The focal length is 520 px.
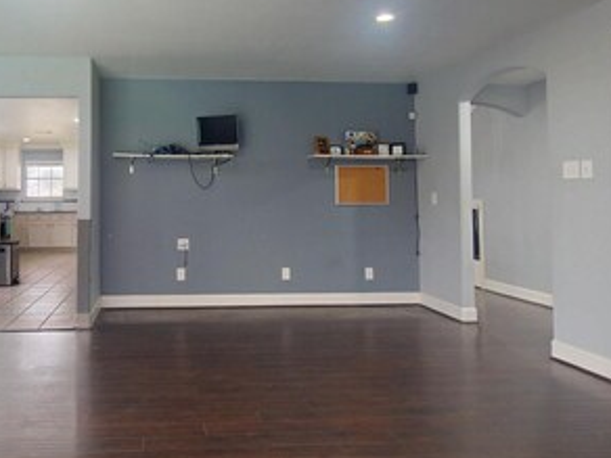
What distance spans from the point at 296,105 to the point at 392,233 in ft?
5.91

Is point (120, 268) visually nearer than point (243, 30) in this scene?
No

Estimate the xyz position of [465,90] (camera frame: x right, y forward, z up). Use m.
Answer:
(1.45, 5.33, 1.35)

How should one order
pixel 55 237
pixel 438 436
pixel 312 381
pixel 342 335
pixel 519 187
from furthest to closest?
pixel 55 237
pixel 519 187
pixel 342 335
pixel 312 381
pixel 438 436

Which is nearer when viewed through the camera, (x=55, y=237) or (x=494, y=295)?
(x=494, y=295)

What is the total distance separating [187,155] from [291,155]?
120 cm

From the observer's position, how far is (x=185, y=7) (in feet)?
11.1

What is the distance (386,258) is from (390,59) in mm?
2228

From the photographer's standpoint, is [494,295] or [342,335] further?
[494,295]

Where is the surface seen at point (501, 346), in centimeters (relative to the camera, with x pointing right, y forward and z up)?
(148, 477, -91)

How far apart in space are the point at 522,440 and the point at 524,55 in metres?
2.96

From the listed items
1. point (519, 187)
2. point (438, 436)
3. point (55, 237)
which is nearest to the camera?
point (438, 436)

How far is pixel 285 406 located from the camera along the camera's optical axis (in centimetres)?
314

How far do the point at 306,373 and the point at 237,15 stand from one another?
8.42 ft

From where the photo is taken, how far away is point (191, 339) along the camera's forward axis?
440cm

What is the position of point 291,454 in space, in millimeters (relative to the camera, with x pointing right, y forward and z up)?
(-101, 2587, -1040)

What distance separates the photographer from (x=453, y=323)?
5.52 m

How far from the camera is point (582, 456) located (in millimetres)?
2882

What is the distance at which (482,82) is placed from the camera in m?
5.15

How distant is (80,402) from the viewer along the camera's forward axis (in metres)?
2.93

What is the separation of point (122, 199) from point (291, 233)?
6.29ft

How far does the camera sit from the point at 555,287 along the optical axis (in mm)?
4467

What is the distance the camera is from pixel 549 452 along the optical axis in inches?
114
